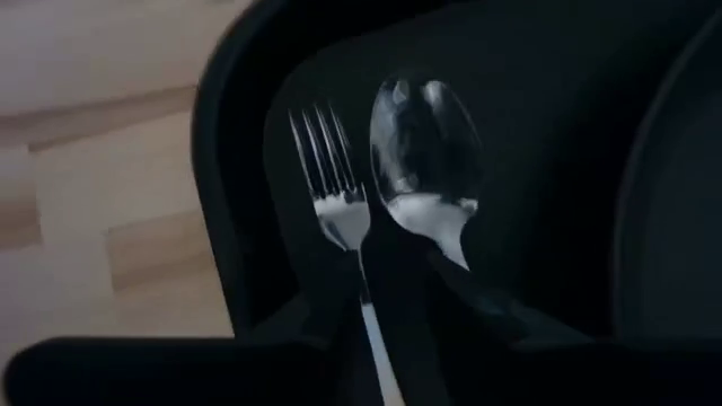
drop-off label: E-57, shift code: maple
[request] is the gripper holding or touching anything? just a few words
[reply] doesn't look like it's holding anything
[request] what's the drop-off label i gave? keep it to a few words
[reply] E-57
[request] please estimate depth for the spoon located at x=426, y=147
Measure in centimetres. Round it.
[reply] 15 cm
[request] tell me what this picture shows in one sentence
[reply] a shiny metal fork and spoon lie side by side in a dark tray on a light wooden surface, with dark gripper fingers at the bottom of the view.
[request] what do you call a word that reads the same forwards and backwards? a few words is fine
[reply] a palindrome
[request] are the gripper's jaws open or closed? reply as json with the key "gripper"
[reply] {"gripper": "open"}
